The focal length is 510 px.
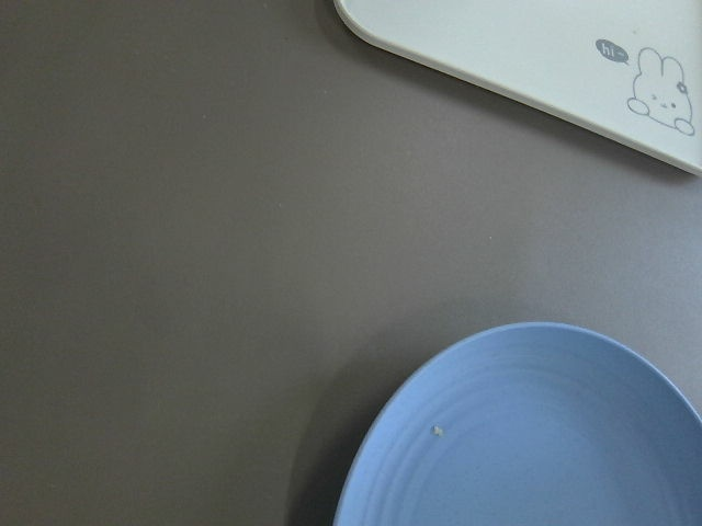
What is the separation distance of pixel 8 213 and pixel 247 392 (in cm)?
13.4

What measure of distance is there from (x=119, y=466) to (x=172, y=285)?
0.080 meters

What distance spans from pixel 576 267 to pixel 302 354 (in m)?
0.176

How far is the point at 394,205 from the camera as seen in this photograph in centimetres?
28.3

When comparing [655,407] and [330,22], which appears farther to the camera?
[330,22]

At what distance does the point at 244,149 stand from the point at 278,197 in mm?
31

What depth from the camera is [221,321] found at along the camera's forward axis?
0.241 m

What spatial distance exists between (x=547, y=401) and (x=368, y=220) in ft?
0.451

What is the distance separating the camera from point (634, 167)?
34.3 centimetres

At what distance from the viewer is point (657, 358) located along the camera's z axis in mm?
309

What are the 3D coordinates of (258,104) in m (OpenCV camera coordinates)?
(-0.050, -0.087, 0.275)

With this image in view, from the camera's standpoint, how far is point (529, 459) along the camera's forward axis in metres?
0.265

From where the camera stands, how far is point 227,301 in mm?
244

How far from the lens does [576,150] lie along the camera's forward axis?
1.087 ft

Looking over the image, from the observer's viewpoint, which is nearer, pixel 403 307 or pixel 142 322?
pixel 142 322

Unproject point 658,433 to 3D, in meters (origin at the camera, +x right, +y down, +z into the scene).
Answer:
(0.169, 0.092, 0.279)

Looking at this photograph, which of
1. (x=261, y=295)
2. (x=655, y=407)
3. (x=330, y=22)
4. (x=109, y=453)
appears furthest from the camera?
(x=330, y=22)

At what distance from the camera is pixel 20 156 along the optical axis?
0.767ft

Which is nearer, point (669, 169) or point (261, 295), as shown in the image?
point (261, 295)

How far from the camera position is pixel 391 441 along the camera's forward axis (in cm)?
23.6

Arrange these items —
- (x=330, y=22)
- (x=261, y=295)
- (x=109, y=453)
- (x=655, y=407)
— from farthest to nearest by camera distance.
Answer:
(x=330, y=22)
(x=655, y=407)
(x=261, y=295)
(x=109, y=453)

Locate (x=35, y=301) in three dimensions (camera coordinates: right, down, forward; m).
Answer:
(-0.137, 0.016, 0.221)

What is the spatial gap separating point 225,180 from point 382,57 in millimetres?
125
